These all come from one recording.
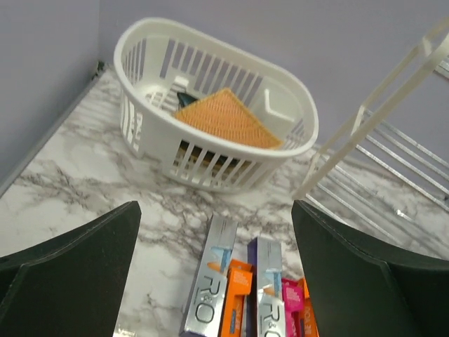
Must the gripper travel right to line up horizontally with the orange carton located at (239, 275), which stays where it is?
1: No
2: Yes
2
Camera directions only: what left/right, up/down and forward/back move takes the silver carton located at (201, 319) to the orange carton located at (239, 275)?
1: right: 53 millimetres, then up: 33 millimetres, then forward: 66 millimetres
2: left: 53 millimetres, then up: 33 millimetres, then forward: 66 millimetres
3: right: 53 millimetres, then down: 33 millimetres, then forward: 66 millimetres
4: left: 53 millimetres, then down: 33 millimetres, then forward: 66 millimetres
1
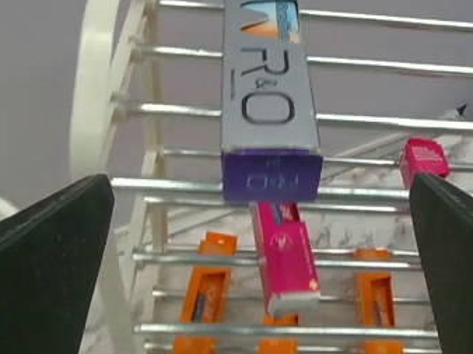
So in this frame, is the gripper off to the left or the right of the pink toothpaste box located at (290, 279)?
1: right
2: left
2
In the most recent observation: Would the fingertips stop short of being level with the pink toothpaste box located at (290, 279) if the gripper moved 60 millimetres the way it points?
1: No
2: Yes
2
